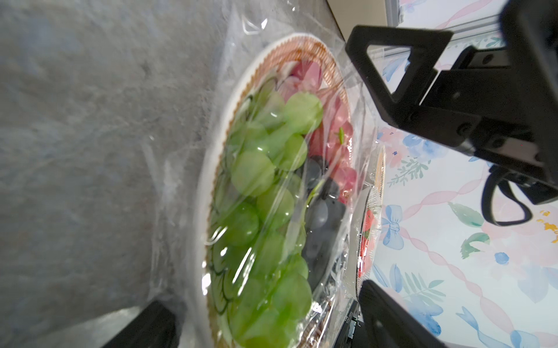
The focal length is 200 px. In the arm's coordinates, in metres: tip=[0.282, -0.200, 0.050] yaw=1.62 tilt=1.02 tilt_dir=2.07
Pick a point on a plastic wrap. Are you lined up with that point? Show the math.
Plastic wrap: at (223, 278)
Going straight down, the gripper lands at: (223, 265)
Gap right in the image ≈ -0.024 m
Gap up in the image ≈ 0.014 m (measured parallel to the ground, though from here the point appears below the landing spot)
Image right, in the arm's axes = (cos(yaw), sin(yaw)) = (cos(1.62), sin(1.62)) = (-0.049, 0.999)
Image up, in the arm's axes = (-sin(yaw), cos(yaw)) = (-0.999, -0.049)
Move = gap right × image right + gap up × image up = -0.024 × (-0.049, 0.999) + 0.014 × (-0.999, -0.049) = (-0.013, -0.025) m
New position = tip + move = (0.282, -0.200) + (-0.013, -0.025) = (0.269, -0.225) m
Length of the move = √((-0.013)² + (-0.025)²) = 0.028 m
Lined up (within 0.02 m)? 0.028 ≥ 0.02, so no
